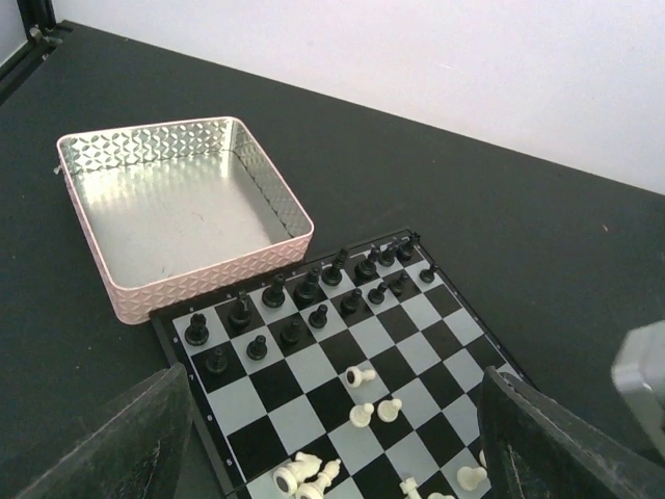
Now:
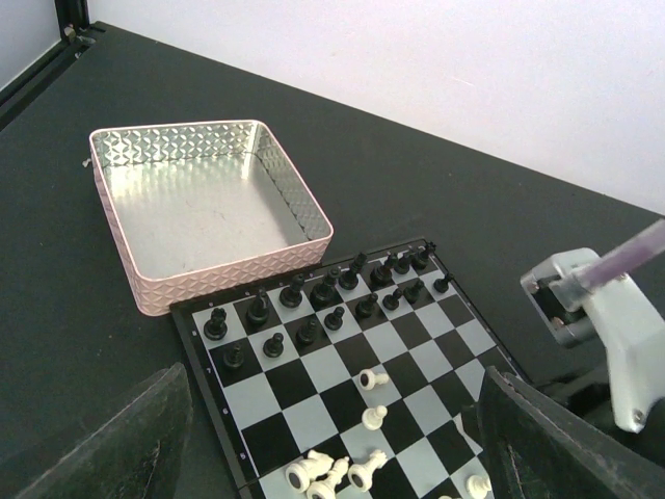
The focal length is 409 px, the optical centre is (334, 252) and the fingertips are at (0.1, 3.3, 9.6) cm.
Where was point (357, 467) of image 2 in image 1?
[347, 467]
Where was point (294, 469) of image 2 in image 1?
[281, 473]
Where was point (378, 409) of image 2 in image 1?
[365, 406]
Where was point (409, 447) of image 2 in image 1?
[399, 442]
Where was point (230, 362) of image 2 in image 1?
[212, 367]
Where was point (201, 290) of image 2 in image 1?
[180, 295]
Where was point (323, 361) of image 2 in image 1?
[308, 360]
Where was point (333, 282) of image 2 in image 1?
[315, 279]
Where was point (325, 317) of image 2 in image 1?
[309, 315]
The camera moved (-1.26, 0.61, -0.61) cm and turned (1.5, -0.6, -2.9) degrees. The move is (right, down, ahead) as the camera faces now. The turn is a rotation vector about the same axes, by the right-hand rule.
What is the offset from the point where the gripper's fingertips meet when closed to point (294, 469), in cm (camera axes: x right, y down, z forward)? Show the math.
In image 1: (281, 473)
Lens distortion: small
Corrected for the turn = (281, 473) rotated by (-1.5, 0.6, 2.9) degrees = (273, 484)
Parallax in x = 273 − 294 = -21 px
Pixels from centre = 273 − 334 = -61 px
Depth = (focal length × move right − pixels from centre × move ahead) / parallax = (409 × (-1.26) − (-61) × (-0.61)) / (-21) = (-515.34 − 37.21) / (-21) = -552.55 / (-21) = 26.3 cm
Right of the camera = (x − centre x) × depth / focal length = (294 − 334) × 26.3 / 409 = -2.6 cm
Down from the camera = (y − centre y) × depth / focal length = (469 − 252) × 26.3 / 409 = 14.0 cm
Offset = (right, down, depth) − fingertips = (-2.6, 14.0, 26.3) − (0.1, 3.3, 9.6) = (-2.7, 10.7, 16.7) cm
If I closed now, would that point be between the fingertips? no
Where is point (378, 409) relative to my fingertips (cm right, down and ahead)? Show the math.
In image 1: (365, 406)
Lens distortion: small
Corrected for the turn = (365, 406) rotated by (-1.5, 0.6, 2.9) degrees = (361, 420)
Parallax in x = 361 − 378 = -17 px
Pixels from centre = 361 − 334 = 27 px
Depth = (focal length × move right − pixels from centre × move ahead) / parallax = (409 × (-1.26) − 27 × (-0.61)) / (-17) = (-515.34 − (-16.47)) / (-17) = -498.87 / (-17) = 29.3 cm
Right of the camera = (x − centre x) × depth / focal length = (378 − 334) × 29.3 / 409 = 3.2 cm
Down from the camera = (y − centre y) × depth / focal length = (409 − 252) × 29.3 / 409 = 11.2 cm
Offset = (right, down, depth) − fingertips = (3.2, 11.2, 29.3) − (0.1, 3.3, 9.6) = (3.1, 7.9, 19.7) cm
If I closed now, would that point be between the fingertips? no
